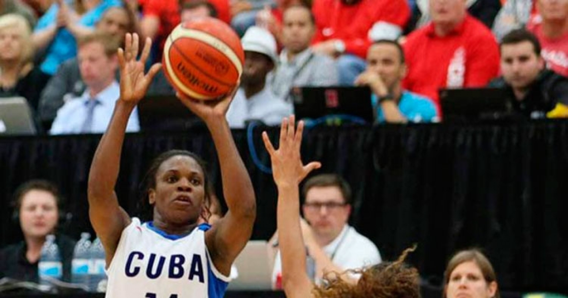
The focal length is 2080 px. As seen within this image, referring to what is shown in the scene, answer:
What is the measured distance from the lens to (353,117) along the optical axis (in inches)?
580

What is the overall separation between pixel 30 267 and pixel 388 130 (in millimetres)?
2620

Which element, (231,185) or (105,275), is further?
(105,275)

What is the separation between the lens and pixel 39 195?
14.4m

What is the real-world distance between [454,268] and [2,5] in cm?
923

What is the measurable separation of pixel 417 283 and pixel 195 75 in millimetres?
3245

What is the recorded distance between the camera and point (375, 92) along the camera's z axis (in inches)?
593

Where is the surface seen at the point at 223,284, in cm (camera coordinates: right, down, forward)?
(-26, 59, 910)

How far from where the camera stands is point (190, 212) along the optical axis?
898 cm

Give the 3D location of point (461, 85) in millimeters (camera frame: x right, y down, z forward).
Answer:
(1354, -483, 15857)

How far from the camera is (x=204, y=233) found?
9.05 m

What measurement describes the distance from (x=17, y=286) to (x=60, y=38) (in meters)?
6.24

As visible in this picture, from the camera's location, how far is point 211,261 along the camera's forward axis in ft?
29.5

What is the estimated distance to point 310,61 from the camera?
16541 mm

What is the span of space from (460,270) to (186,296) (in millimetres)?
2590

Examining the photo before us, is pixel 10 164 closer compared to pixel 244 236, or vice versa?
pixel 244 236

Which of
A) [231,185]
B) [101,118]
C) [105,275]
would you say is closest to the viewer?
[231,185]

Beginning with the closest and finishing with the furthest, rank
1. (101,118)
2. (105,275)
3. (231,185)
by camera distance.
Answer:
(231,185) → (105,275) → (101,118)

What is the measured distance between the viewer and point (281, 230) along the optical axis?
781 cm

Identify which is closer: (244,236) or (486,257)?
(244,236)

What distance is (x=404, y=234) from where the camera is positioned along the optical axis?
1420 centimetres

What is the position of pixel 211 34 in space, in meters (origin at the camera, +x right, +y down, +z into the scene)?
(-0.34, -0.53, 9.60)

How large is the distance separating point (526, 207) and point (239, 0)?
680 cm
